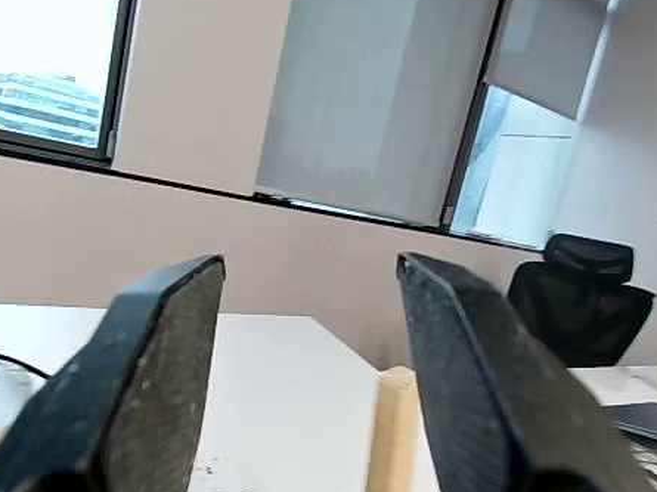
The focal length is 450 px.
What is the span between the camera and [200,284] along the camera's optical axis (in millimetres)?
86

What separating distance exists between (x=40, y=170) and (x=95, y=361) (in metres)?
1.339

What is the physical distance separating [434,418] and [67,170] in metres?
1.352

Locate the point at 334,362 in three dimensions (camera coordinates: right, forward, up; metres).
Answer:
(0.010, 0.806, -0.209)

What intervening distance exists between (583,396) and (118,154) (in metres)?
1.378

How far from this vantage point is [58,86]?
1.258 meters

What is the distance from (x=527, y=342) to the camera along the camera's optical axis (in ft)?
0.214

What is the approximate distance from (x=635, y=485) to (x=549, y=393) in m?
0.013

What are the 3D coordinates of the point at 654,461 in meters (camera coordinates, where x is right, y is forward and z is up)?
(0.506, 0.700, -0.334)

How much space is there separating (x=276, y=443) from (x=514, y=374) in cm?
54.0

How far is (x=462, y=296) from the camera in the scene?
0.071 metres

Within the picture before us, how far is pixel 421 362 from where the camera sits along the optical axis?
0.281 feet

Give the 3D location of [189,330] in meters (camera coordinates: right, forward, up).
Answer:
(-0.025, 0.080, -0.015)

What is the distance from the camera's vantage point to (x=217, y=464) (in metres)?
0.489

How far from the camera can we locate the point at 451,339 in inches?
2.79

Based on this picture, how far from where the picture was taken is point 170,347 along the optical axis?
0.072 metres

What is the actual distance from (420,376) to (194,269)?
0.158 feet

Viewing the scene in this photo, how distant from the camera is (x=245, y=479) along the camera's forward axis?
475 millimetres
